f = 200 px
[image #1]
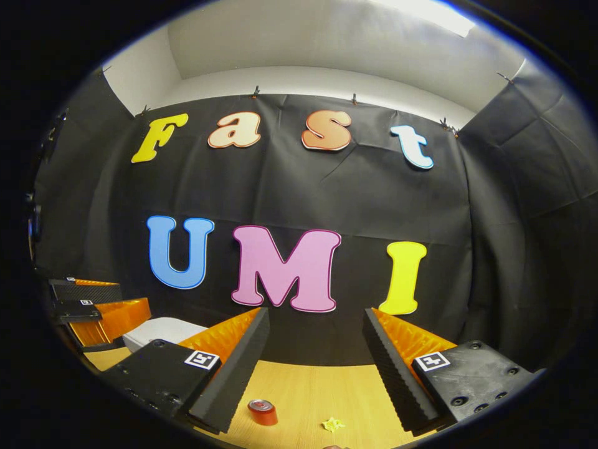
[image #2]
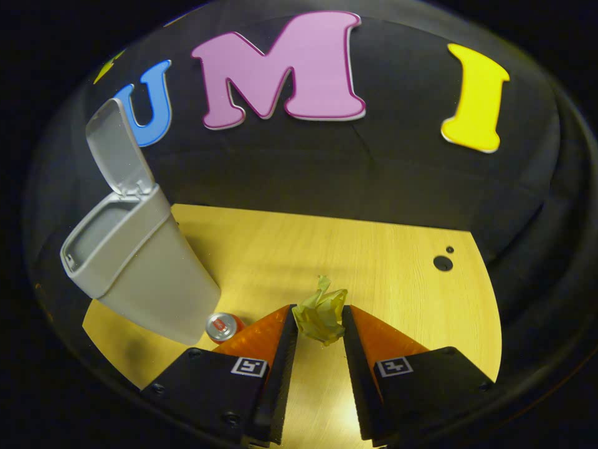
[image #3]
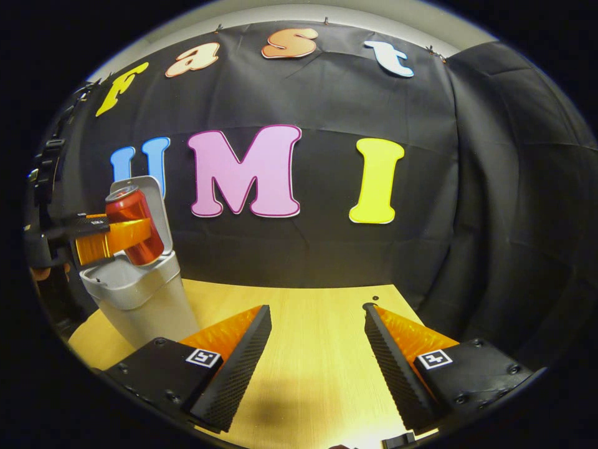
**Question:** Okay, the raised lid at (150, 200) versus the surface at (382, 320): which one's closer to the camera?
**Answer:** The surface at (382, 320).

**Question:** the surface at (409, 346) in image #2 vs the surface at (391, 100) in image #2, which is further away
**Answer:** The surface at (391, 100) in image #2.

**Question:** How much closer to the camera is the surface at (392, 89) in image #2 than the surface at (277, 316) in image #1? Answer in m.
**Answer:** 0.331 m.

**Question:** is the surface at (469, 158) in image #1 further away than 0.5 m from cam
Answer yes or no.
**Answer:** Yes.

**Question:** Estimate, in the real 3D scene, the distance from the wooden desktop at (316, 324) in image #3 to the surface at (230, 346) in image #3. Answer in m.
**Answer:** Roughly 0.506 m.

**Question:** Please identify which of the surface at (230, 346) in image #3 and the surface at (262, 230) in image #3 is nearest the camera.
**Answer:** The surface at (230, 346) in image #3.

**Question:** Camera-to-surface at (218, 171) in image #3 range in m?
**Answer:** Roughly 0.509 m.

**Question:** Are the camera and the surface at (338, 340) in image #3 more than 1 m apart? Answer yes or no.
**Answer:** No.

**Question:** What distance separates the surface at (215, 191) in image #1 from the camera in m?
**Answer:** Roughly 0.640 m.

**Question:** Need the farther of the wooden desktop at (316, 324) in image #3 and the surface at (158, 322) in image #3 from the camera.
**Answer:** The wooden desktop at (316, 324) in image #3.

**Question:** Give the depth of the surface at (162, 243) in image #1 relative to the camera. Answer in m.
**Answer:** Roughly 0.605 m.

